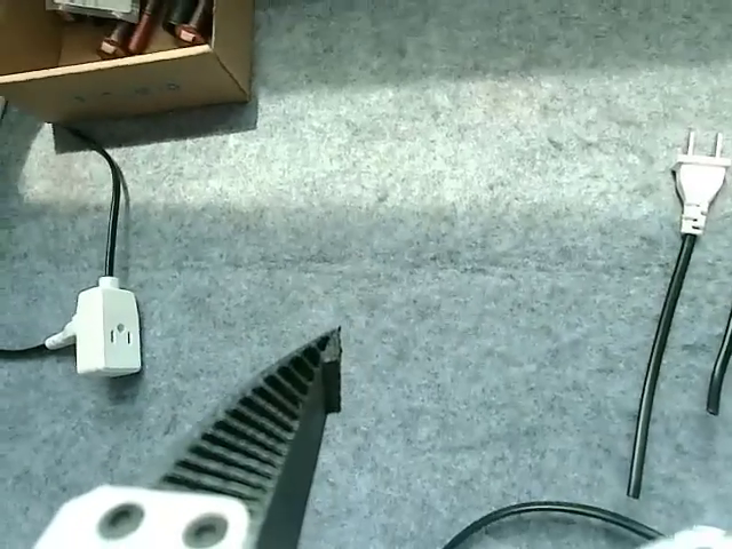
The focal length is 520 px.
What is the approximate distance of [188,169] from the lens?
321 millimetres

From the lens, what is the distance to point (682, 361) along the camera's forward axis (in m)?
0.25

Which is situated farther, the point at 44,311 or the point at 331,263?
the point at 44,311

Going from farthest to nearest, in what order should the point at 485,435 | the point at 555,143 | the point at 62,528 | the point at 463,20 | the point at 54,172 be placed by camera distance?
1. the point at 54,172
2. the point at 463,20
3. the point at 555,143
4. the point at 485,435
5. the point at 62,528

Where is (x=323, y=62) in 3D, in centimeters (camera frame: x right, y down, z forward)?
(-2.6, -13.1, 31.8)

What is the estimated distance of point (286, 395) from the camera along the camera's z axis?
0.11 m

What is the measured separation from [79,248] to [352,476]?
0.716 feet

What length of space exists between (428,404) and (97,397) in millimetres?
191

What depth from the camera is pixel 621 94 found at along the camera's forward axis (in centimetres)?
27.8

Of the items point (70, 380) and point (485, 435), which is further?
point (70, 380)

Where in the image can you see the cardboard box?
[127,74]

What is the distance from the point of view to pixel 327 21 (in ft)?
1.06

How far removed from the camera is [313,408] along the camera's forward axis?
111 millimetres

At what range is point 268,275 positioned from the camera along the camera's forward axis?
11.66 inches

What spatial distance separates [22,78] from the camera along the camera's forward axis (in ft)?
0.99

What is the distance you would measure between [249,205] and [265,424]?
0.23 m

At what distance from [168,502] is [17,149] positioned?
1.201ft

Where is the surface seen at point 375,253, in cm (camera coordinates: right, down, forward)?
(0.6, -1.2, 28.6)

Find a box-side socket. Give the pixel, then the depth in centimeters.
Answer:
(109, 332), 28.3 centimeters
